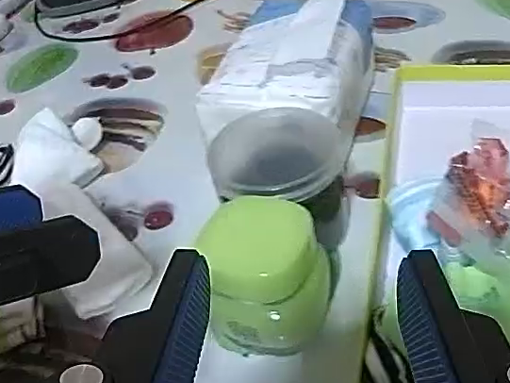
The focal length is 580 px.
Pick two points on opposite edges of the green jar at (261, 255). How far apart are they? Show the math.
Real size ≈ 7.4 cm
Endpoints: (251, 196), (279, 354)
Apparent size = √((279 − 251)² + (354 − 196)²) = 160 px
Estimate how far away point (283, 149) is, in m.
0.29
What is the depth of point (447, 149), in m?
0.36
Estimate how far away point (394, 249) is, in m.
0.29
